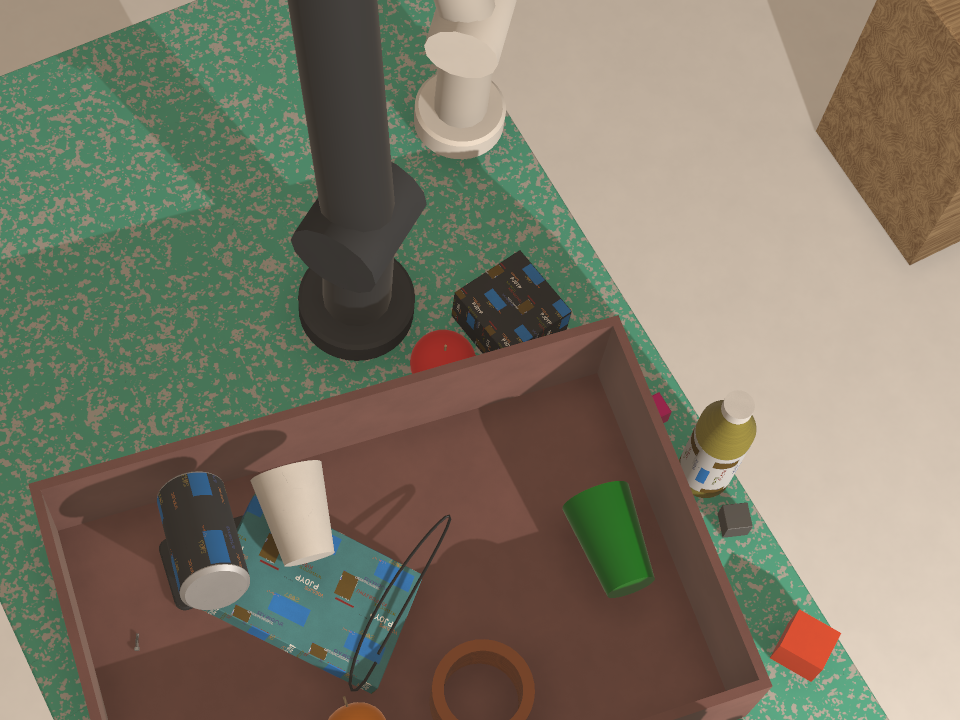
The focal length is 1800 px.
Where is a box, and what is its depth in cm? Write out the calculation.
Position in the image: (509, 306)
Edges: (469, 337), (549, 285)
Apparent span = √((549 - 469)² + (337 - 285)²) = 95 px
Physical span ≈ 10.2 cm
Distance from the camera = focal length · physical span / apparent span = 1800 · 10.2 / 95 = 193.3 cm
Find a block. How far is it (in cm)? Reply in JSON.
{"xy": [735, 520], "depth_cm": 182.9}
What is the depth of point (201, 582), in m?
1.644
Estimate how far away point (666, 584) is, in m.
1.820
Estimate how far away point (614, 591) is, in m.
1.769
